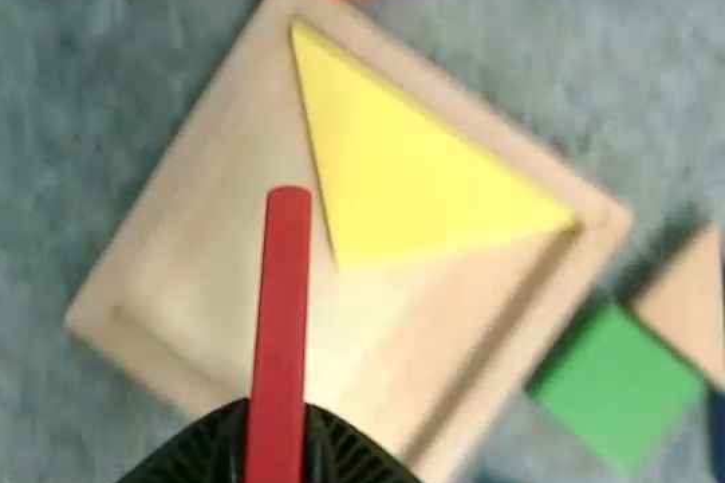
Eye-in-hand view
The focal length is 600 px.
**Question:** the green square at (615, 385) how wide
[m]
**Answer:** About 0.037 m

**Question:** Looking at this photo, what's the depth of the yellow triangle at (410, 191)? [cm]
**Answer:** About 17.5 cm

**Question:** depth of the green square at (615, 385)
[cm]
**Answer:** About 17.4 cm

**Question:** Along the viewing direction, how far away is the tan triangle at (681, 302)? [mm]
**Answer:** About 172 mm

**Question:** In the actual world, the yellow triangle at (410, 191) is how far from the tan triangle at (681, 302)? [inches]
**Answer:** About 3.2 in

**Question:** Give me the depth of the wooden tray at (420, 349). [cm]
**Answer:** About 18.5 cm

